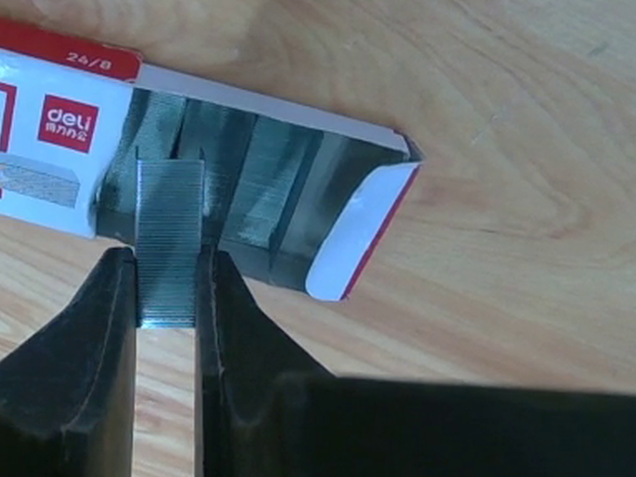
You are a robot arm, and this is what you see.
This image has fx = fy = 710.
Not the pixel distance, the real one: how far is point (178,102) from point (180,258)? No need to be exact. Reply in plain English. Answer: That's roughly 0.03 m.
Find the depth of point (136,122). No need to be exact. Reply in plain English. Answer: Approximately 0.13 m.
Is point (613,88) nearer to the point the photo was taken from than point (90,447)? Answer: No
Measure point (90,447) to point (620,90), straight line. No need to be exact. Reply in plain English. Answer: Roughly 0.11 m in a straight line.
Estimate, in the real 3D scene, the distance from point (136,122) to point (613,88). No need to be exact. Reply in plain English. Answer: Looks like 0.09 m.
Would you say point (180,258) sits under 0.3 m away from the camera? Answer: Yes
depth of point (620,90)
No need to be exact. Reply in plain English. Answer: 0.14 m or so.
